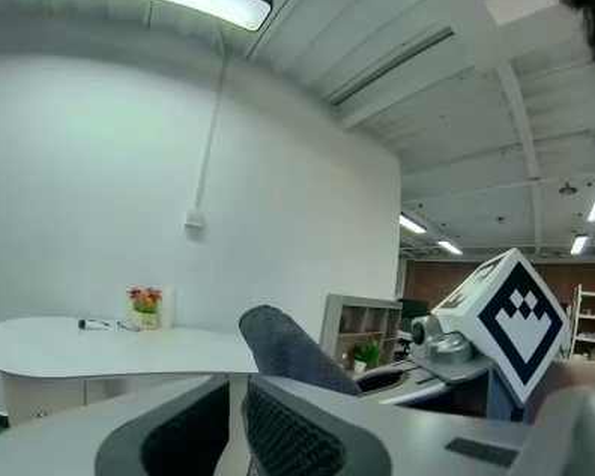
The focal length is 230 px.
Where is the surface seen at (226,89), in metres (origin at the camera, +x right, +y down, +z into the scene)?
(-0.410, -0.981, 1.304)

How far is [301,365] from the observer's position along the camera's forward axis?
15.4 centimetres

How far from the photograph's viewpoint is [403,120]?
1.990 m

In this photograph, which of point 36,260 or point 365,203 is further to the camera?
point 365,203

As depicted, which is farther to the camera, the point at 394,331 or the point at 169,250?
the point at 394,331

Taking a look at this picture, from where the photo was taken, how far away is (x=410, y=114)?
6.225ft

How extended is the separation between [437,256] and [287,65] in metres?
5.277

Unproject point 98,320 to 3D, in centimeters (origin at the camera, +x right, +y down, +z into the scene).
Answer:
(-90.1, 37.5, 74.0)

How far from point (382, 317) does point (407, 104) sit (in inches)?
69.79

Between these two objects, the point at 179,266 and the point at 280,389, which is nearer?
the point at 280,389

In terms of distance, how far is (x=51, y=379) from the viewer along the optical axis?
273 millimetres

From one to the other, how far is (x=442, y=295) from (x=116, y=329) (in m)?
6.000

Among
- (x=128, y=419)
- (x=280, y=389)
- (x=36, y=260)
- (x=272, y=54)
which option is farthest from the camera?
(x=272, y=54)

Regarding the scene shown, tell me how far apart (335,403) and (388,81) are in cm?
198.9

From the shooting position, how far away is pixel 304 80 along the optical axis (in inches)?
64.81

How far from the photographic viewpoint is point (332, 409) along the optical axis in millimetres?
72

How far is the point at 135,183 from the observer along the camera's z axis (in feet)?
3.107

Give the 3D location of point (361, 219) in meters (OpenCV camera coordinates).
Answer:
(0.532, -0.152, 1.940)

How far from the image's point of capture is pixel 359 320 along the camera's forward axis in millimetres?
1683

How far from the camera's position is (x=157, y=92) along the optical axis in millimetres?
1037

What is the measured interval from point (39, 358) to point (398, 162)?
3.010 metres

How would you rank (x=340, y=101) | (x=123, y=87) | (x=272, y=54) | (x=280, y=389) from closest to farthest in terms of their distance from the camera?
(x=280, y=389) → (x=123, y=87) → (x=272, y=54) → (x=340, y=101)

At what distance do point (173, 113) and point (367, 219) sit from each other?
1.654 meters
